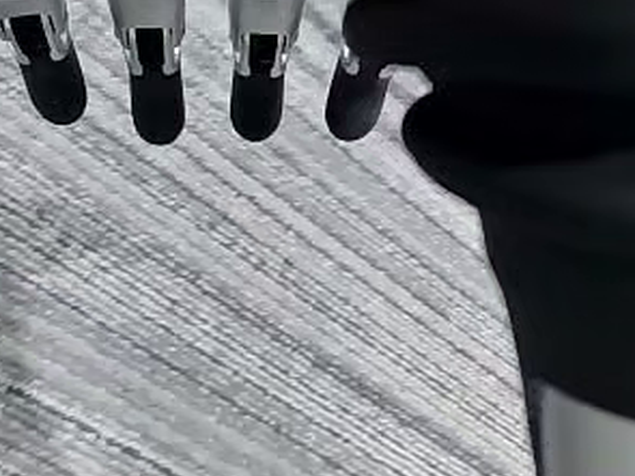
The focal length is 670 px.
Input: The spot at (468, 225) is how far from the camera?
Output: 18.0 inches
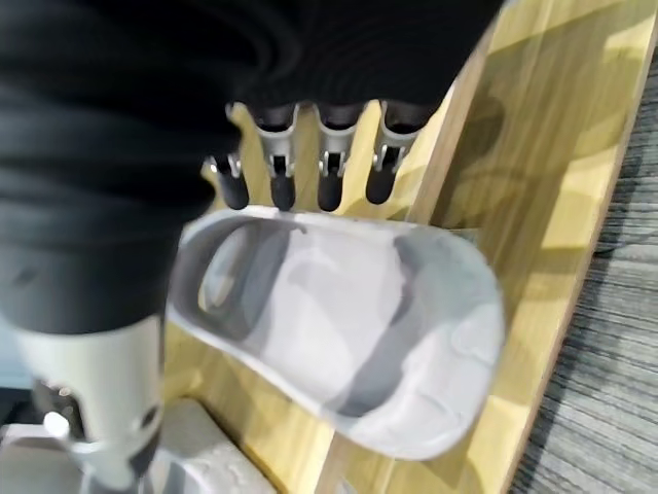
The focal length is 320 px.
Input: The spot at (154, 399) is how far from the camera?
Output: 3.3 inches
